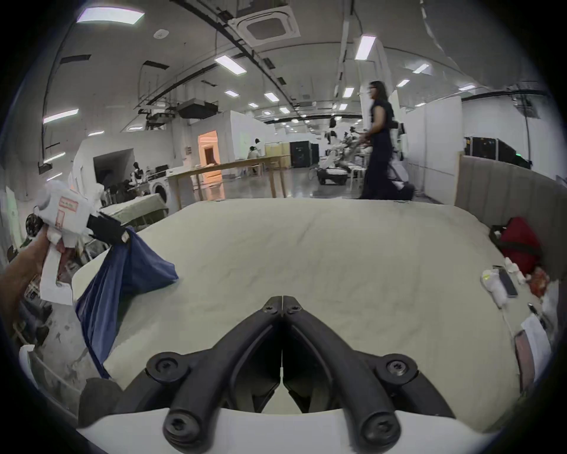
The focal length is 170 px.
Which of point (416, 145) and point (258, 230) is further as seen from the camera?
point (416, 145)

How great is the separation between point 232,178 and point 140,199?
18.409ft

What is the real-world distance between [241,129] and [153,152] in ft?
13.162

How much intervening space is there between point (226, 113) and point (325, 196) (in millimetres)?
5990

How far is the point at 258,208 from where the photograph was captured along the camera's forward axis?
0.938 metres

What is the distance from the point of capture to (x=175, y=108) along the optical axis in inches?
193.35

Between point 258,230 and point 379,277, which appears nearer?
point 379,277

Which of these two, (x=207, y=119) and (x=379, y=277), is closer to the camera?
(x=379, y=277)

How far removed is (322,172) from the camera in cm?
354.3

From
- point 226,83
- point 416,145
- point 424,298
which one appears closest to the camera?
point 424,298

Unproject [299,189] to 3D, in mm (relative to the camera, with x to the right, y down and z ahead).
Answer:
(357, -824, 3603)

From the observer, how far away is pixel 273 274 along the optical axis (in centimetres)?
39.9

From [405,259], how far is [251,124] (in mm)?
8402

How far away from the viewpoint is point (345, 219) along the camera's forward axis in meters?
0.674

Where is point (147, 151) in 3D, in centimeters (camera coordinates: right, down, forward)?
(-562.5, -314.9, 497.2)

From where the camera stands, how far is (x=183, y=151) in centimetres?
624.2

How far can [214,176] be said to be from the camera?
23.219 ft

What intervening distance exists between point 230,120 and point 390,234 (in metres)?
7.393

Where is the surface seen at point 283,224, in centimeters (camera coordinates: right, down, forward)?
(-0.1, -1.1, 68.4)

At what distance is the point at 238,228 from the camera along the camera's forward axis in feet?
2.277

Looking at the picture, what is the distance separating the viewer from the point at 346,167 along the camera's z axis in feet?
13.204

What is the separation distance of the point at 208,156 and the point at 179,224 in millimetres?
7383

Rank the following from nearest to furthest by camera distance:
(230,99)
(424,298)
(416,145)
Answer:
(424,298)
(416,145)
(230,99)
